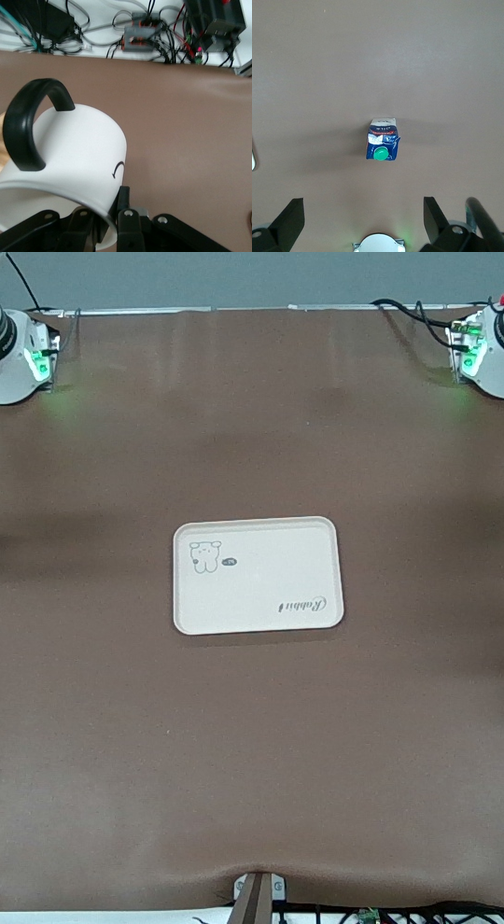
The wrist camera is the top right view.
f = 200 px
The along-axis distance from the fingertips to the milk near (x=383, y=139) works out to 29.4 cm.
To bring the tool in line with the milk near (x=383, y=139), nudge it right.
